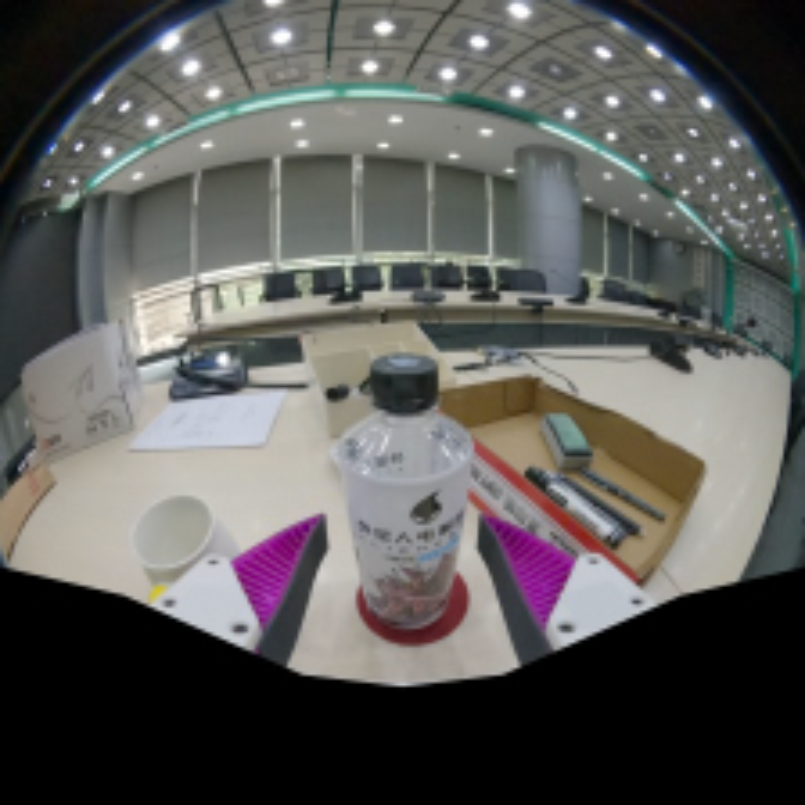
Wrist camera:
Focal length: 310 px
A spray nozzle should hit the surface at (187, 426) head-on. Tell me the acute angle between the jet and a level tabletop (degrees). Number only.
90
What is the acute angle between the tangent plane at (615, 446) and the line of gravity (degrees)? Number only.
4
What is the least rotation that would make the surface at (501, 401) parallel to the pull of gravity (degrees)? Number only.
4
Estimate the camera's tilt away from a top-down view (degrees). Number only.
65
